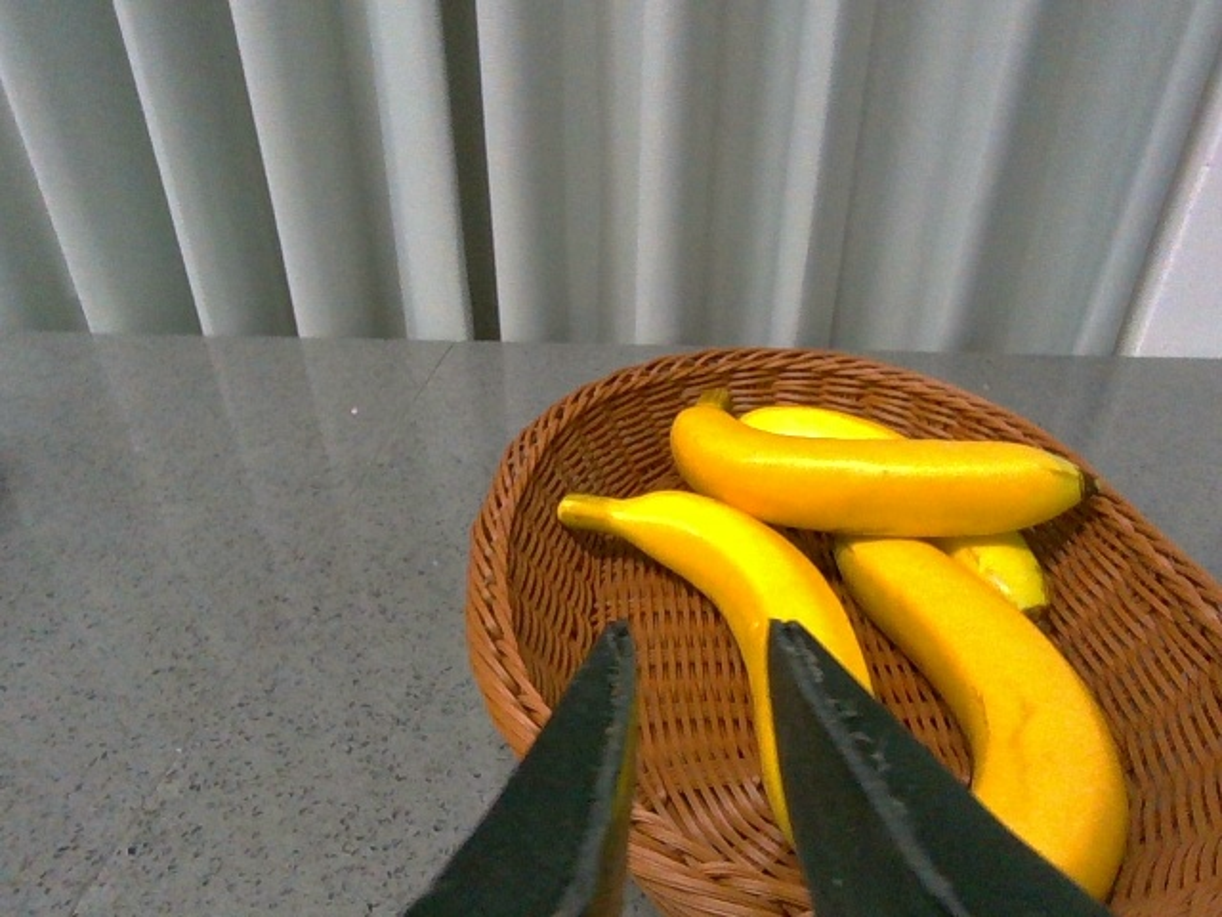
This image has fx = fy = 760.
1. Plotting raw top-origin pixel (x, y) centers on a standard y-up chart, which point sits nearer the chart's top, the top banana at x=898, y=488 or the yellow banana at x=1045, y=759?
The yellow banana.
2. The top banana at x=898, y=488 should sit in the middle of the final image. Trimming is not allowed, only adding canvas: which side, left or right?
Right.
